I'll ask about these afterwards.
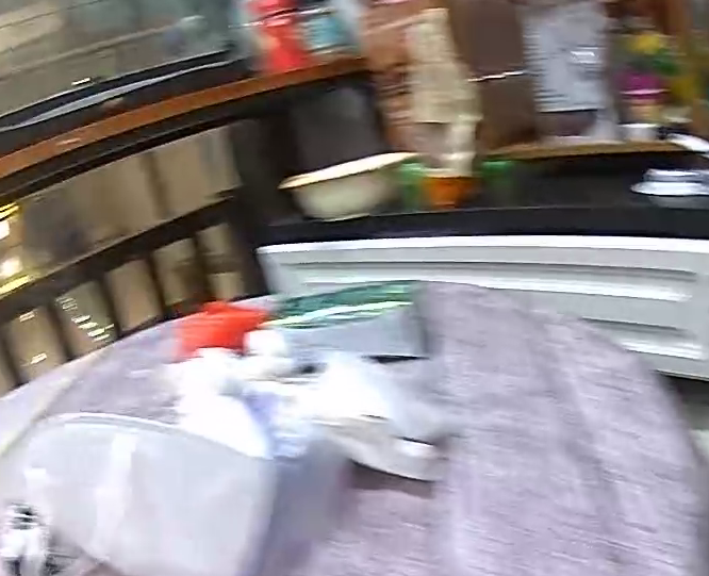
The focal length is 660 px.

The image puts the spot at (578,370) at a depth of 15 in.
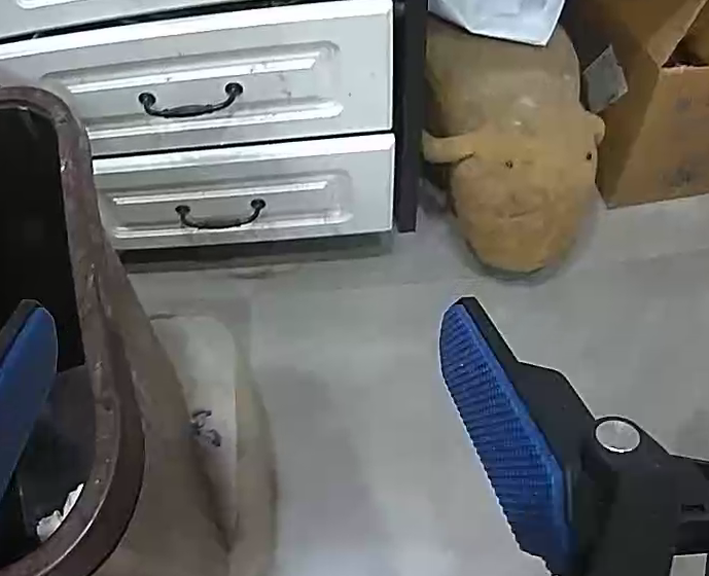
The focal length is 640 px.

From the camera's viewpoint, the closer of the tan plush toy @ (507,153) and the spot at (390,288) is the tan plush toy @ (507,153).
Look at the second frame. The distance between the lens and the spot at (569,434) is 3 in.
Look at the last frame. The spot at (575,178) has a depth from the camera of 30 in.
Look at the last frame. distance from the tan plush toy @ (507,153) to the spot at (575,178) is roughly 4 in
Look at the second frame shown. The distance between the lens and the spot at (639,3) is 29 in.
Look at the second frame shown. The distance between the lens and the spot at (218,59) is 24 in.
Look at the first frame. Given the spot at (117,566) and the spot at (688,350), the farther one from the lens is the spot at (688,350).
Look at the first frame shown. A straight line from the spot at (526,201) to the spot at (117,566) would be 24 in long.
